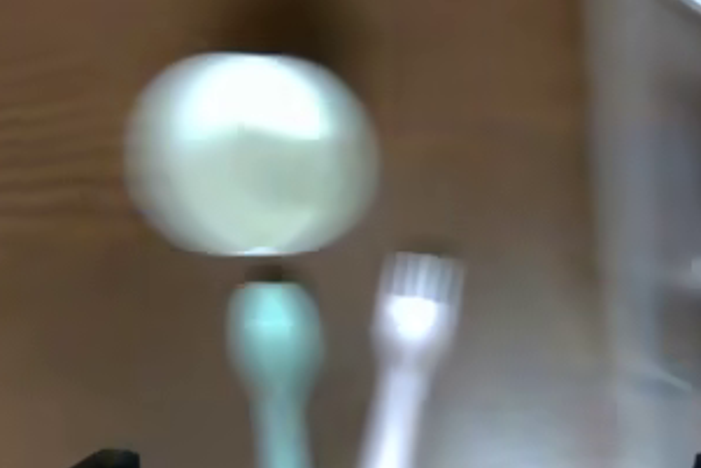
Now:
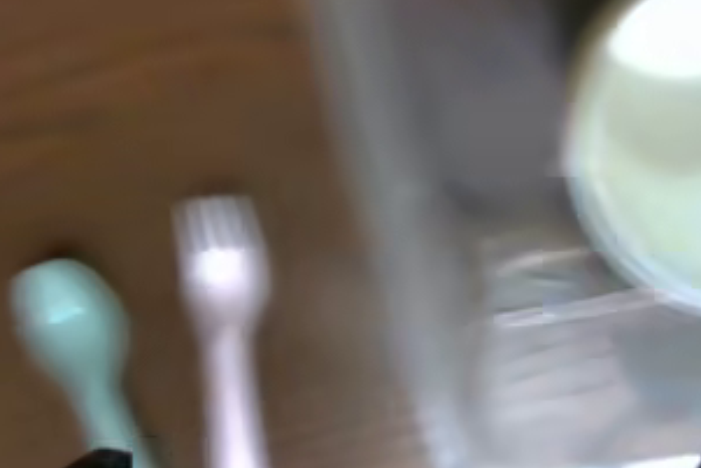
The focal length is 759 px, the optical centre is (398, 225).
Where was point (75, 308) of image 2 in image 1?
[285, 324]
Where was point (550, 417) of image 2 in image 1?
out of view
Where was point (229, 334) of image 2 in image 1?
[408, 371]
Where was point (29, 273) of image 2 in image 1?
[254, 287]
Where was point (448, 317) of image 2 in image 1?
[590, 391]
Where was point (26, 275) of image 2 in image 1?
[252, 289]
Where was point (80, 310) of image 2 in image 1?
[288, 327]
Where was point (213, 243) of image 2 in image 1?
[415, 291]
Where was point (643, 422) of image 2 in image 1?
out of view
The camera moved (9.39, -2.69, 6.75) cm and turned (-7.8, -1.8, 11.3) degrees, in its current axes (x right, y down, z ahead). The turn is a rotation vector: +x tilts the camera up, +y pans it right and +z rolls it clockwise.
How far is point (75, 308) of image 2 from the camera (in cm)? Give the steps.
Match in image 1: (285, 324)
Lens distortion: small
Corrected for the turn = (285, 324) rotated by (7.8, 1.8, -11.3) degrees = (321, 238)
Disparity in x = 321 - 75 = 246 px
Pixels from centre = 321 - 398 = -77 px
Depth = (focal length * move right - pixels from centre * move ahead) / disparity = (759 * 9.39 - (-77) * 6.75) / 246 = (7127.01 - (-519.75)) / 246 = 7646.76 / 246 = 31.1 cm
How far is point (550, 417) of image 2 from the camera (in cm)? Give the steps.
Match in image 1: out of view, so can't triangulate
Depth ≈ 30.8 cm
